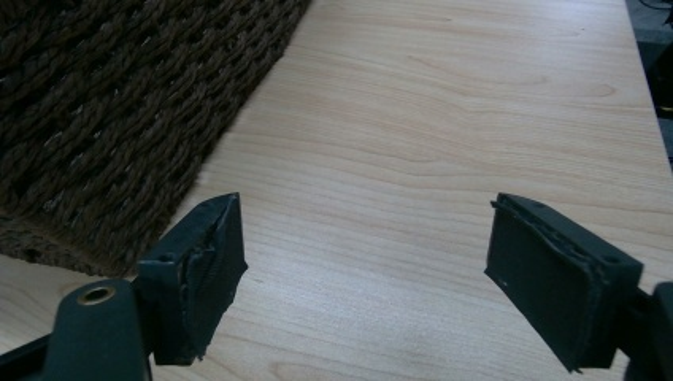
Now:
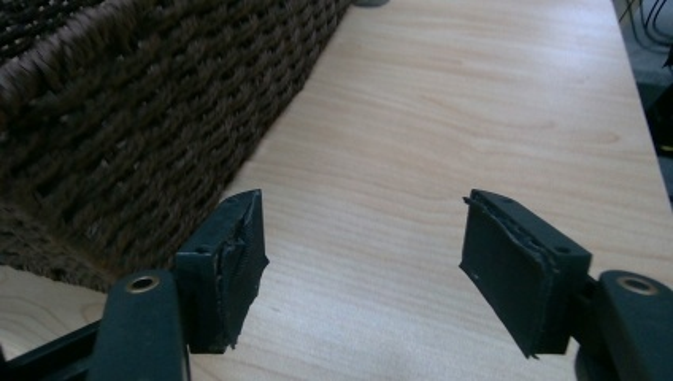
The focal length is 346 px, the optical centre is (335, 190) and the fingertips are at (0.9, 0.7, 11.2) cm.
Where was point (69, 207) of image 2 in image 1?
[19, 179]
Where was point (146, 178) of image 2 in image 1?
[110, 149]
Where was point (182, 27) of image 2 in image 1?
out of view
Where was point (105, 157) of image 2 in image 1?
[58, 126]
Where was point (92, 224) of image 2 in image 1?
[52, 198]
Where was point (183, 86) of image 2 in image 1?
[143, 48]
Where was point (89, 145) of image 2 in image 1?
[36, 110]
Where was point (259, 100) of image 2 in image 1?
[234, 66]
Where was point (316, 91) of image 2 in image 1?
[297, 56]
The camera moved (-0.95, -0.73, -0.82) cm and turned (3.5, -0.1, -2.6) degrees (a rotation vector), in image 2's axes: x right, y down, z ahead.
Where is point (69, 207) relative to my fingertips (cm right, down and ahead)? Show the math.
Same point in image 1: (19, 179)
Lens distortion: small
Without the rotation = (19, 179) rotated by (-3.5, 0.1, 2.6) degrees = (21, 186)
Parallax in x = 21 - 69 = -48 px
Pixels from centre = 21 - 335 = -314 px
Depth = (focal length * move right - pixels from centre * move ahead) / parallax = (346 * (-0.95) - (-314) * (-0.82)) / (-48) = (-328.7 - 257.48) / (-48) = -586.18 / (-48) = 12.2 cm
Right of the camera = (x - centre x) * depth / focal length = (69 - 335) * 12.2 / 346 = -9.4 cm
Down from the camera = (y - centre y) * depth / focal length = (207 - 190) * 12.2 / 346 = 0.6 cm
Offset = (right, down, depth) - fingertips = (-9.4, 0.6, 12.2) - (0.9, 0.7, 11.2) = (-10.3, -0.1, 1.0) cm
If I closed now, would that point be between the fingertips? no
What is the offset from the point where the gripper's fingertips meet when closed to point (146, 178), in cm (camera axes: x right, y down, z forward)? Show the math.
Same point in image 1: (110, 149)
Lens distortion: small
Without the rotation = (110, 149) rotated by (-3.5, 0.1, 2.6) degrees = (114, 160)
Parallax in x = 114 - 146 = -32 px
Pixels from centre = 114 - 335 = -221 px
Depth = (focal length * move right - pixels from centre * move ahead) / parallax = (346 * (-0.95) - (-221) * (-0.82)) / (-32) = (-328.7 - 181.22) / (-32) = -509.92 / (-32) = 15.9 cm
Right of the camera = (x - centre x) * depth / focal length = (146 - 335) * 15.9 / 346 = -8.7 cm
Down from the camera = (y - centre y) * depth / focal length = (178 - 190) * 15.9 / 346 = -0.6 cm
Offset = (right, down, depth) - fingertips = (-8.7, -0.6, 15.9) - (0.9, 0.7, 11.2) = (-9.6, -1.3, 4.7) cm
If I closed now, would that point be between the fingertips? no
